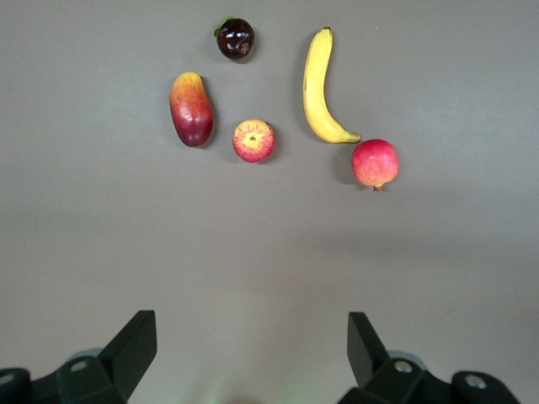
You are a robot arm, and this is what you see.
Width-wise, the dark fruit at [234, 35] comes in at 6 centimetres.
In reality, the oblong red-and-yellow fruit at [191, 111] is 6 centimetres wide.
In the real world, the longest dimension of the oblong red-and-yellow fruit at [191, 111] is about 11 centimetres.
The oblong red-and-yellow fruit at [191, 111] has a depth from the camera of 53 centimetres.
